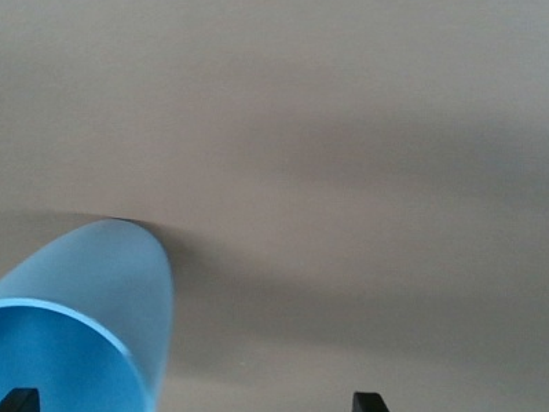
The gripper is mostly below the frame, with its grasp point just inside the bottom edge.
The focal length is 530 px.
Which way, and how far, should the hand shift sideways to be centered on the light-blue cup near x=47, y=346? Left 7.3 cm
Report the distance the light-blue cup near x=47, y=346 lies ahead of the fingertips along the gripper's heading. Approx. 7.5 cm
